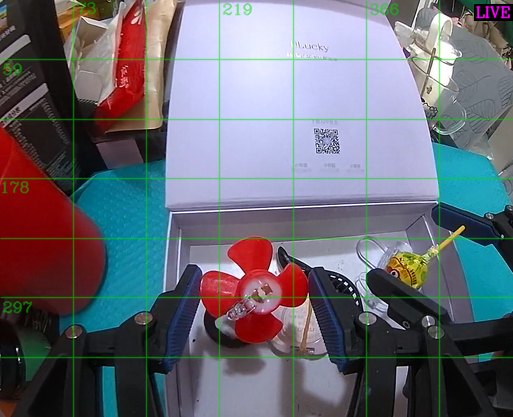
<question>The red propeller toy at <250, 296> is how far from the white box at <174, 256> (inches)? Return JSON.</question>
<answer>{"value_in": 3.0}</answer>
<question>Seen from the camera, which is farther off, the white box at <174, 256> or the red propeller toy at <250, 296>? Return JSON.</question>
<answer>{"value": "white box"}</answer>
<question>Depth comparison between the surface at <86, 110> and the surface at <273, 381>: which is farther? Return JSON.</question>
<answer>{"value": "surface at <86, 110>"}</answer>
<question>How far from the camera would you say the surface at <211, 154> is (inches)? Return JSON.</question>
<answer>{"value_in": 6.2}</answer>
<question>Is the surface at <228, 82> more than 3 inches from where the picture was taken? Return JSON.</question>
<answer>{"value": true}</answer>
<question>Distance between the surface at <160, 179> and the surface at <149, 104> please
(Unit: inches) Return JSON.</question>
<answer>{"value_in": 2.9}</answer>
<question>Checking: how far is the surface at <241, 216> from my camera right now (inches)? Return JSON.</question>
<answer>{"value_in": 6.5}</answer>
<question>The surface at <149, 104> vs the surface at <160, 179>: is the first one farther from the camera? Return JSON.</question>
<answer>{"value": false}</answer>
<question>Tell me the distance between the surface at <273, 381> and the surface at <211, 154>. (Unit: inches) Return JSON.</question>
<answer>{"value_in": 6.6}</answer>
